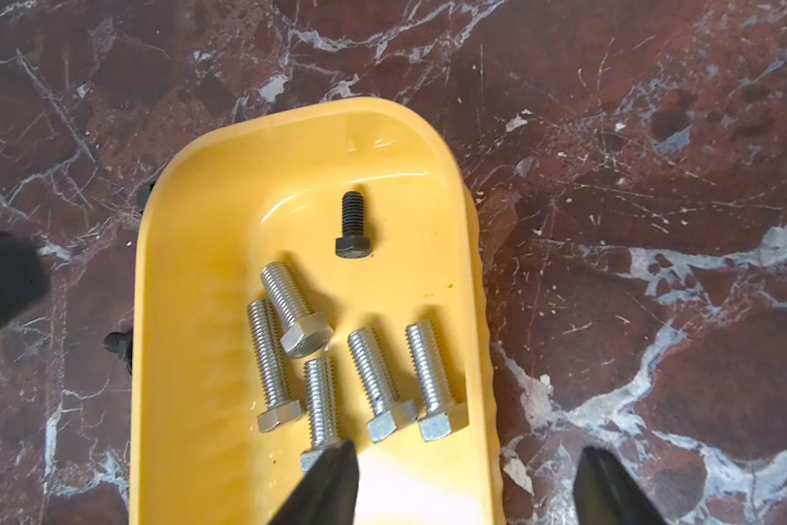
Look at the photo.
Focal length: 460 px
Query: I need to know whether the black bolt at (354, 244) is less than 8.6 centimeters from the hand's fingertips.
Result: Nope.
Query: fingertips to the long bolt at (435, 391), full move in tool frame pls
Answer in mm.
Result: 14 millimeters left, then 81 millimeters down, then 94 millimeters forward.
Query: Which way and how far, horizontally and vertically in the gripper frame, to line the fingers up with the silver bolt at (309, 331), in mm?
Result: 79 millimeters left, then 69 millimeters down.
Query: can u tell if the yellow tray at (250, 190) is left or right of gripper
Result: Left.
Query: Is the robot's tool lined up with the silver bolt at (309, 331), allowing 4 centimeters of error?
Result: Nope.
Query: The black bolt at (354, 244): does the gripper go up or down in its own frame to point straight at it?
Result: Down.
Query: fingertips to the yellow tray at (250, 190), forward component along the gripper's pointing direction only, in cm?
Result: 17.0 centimeters.
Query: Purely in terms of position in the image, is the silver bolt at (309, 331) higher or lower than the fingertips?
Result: Higher.
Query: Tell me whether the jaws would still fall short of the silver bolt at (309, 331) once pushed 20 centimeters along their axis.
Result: Nope.
